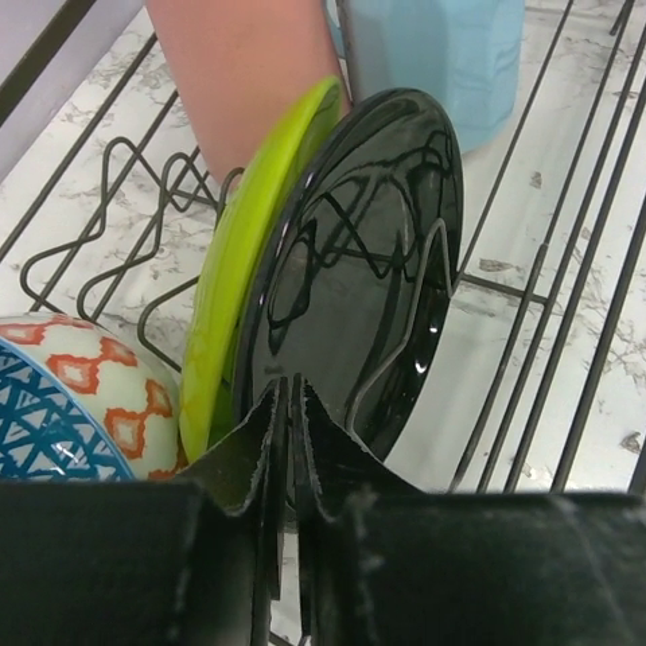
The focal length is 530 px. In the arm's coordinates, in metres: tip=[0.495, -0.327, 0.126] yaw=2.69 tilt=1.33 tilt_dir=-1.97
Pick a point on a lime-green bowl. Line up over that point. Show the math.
Lime-green bowl: at (245, 249)
Where the gripper would land: (289, 390)
Error right in the image ≈ -0.002 m
Error up in the image ≈ 0.025 m
Image right, in the arm's axes = (cos(yaw), sin(yaw)) = (cos(2.69), sin(2.69)) = (-0.900, 0.436)
Image up, in the arm's axes = (-sin(yaw), cos(yaw)) = (-0.436, -0.900)
Move = error right · image right + error up · image up = -0.002 · (-0.900, 0.436) + 0.025 · (-0.436, -0.900) = (-0.009, -0.023) m
Goal = tip + move = (0.495, -0.327) + (-0.009, -0.023) = (0.486, -0.350) m
Length of the move = √((-0.009)² + (-0.023)²) = 0.025 m
Lined up before the move (within 0.02 m)? 0.025 ≥ 0.02, so no
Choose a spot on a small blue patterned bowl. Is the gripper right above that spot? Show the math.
Small blue patterned bowl: at (19, 404)
Where the gripper would land: (289, 390)
Error right in the image ≈ -0.138 m
Error up in the image ≈ 0.022 m (as if seen from straight overhead; perspective puts the point's pixel below the landing spot)
Image right, in the arm's axes = (cos(yaw), sin(yaw)) = (cos(2.69), sin(2.69)) = (-0.900, 0.436)
Image up, in the arm's axes = (-sin(yaw), cos(yaw)) = (-0.436, -0.900)
Move = error right · image right + error up · image up = -0.138 · (-0.900, 0.436) + 0.022 · (-0.436, -0.900) = (0.115, -0.080) m
Goal = tip + move = (0.495, -0.327) + (0.115, -0.080) = (0.610, -0.407) m
Length of the move = √(0.115² + (-0.080)²) = 0.140 m
Lined up (within 0.02 m)? 0.140 ≥ 0.02, so no
